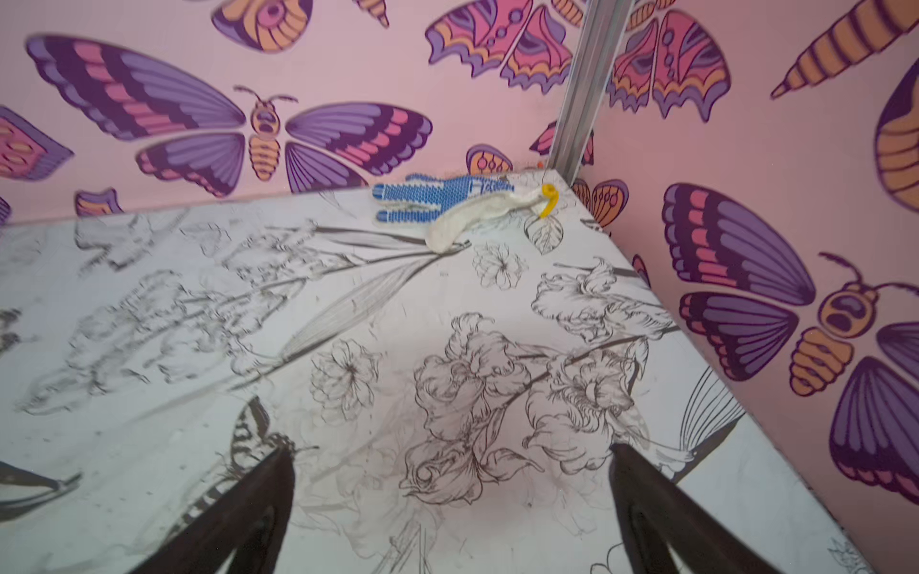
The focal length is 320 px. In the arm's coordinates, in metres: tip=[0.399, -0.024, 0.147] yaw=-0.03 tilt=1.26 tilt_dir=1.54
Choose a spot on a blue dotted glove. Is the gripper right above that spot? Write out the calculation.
Blue dotted glove: pixel (437, 199)
Spot straight below the gripper: (451, 547)
Offset right in the picture ≈ -0.019 m
Offset up in the picture ≈ 0.305 m
Picture right, in the arm's axes = (cos(yaw), sin(yaw)) = (cos(-0.03), sin(-0.03)) = (1.000, -0.030)
Picture up, in the arm's axes = (-sin(yaw), cos(yaw)) = (0.030, 1.000)
Move = offset right · picture right + offset up · picture up = -0.019 · (1.000, -0.030) + 0.305 · (0.030, 1.000) = (-0.010, 0.306) m
Goal = tip + move = (0.399, -0.024) + (-0.010, 0.306) = (0.389, 0.282) m
Length of the move = √((-0.010)² + 0.306²) = 0.306 m
Lined up (within 0.02 m)? 0.306 ≥ 0.02, so no
